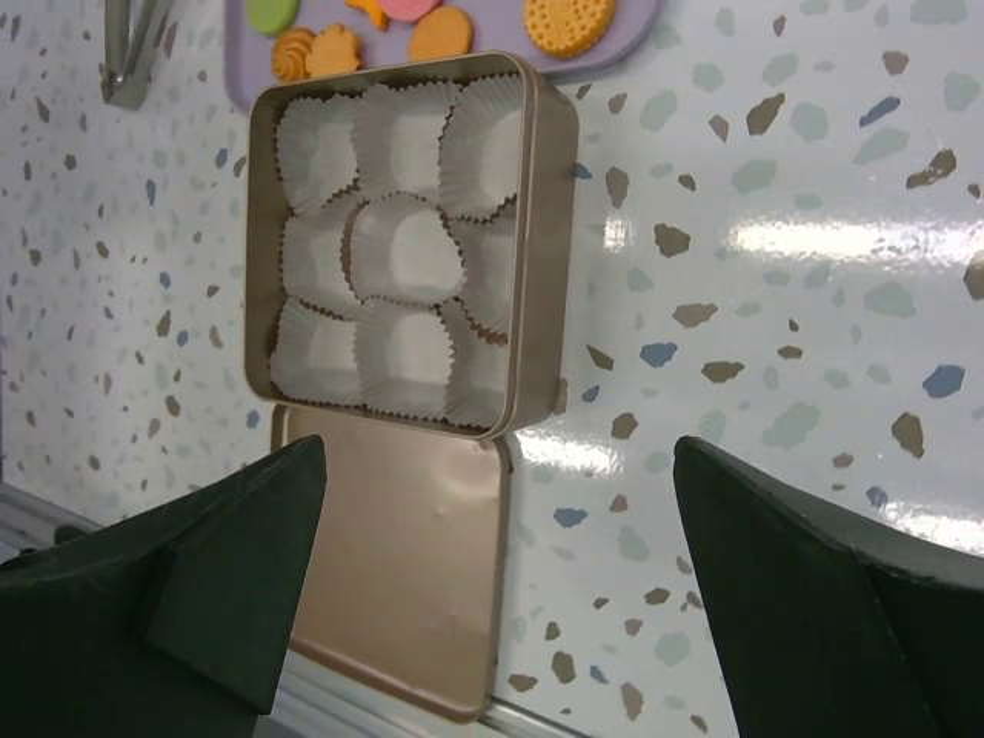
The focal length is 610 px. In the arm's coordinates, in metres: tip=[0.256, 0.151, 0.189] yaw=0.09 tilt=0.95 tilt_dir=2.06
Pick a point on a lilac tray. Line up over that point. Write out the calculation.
Lilac tray: pixel (500, 31)
Spot straight below the gripper: (671, 406)
Offset right in the picture ~ -0.090 m
Offset up in the picture ~ 0.204 m
Picture right, in the arm's axes = (cos(yaw), sin(yaw)) = (cos(0.09), sin(0.09)) = (0.996, 0.090)
Picture up, in the arm's axes = (-sin(yaw), cos(yaw)) = (-0.090, 0.996)
Move = offset right * picture right + offset up * picture up = -0.090 * (0.996, 0.090) + 0.204 * (-0.090, 0.996) = (-0.108, 0.195) m
New position = tip + move = (0.256, 0.151) + (-0.108, 0.195) = (0.148, 0.346) m
Length of the move = sqrt((-0.108)**2 + 0.195**2) = 0.223 m
Lined up before moving (within 0.02 m)? 0.223 >= 0.02, so no
